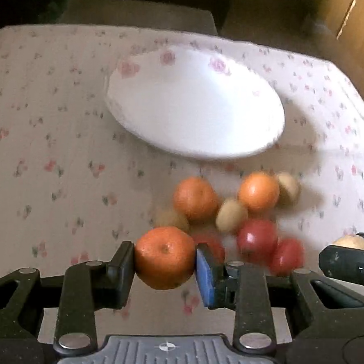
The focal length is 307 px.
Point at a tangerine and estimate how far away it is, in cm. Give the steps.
Position in the image: (165, 257)
Opposite edges: (164, 226), (164, 289)
Size in pixels = 289 - 226 = 63 px
Real size ≈ 3.1 cm
Distance from the camera = focal length * real size / size in pixels = 307 * 3.1 / 63 = 15.1 cm
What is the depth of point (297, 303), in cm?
8.3
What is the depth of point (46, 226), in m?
0.22
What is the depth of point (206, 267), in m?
0.12
